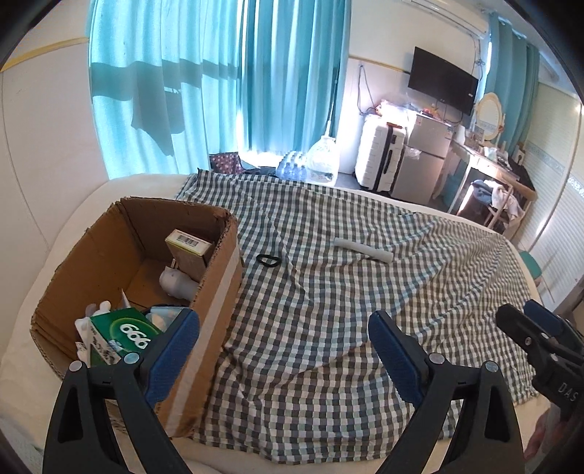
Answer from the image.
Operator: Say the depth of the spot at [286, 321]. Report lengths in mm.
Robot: about 340 mm
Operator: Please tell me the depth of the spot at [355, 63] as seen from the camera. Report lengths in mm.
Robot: about 1340 mm
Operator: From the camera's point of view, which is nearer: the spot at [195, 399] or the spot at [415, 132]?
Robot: the spot at [195, 399]
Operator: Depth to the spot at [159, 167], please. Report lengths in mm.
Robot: about 924 mm
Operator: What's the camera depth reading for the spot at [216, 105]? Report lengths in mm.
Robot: about 1418 mm
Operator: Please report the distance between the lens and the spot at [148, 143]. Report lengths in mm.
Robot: about 806 mm
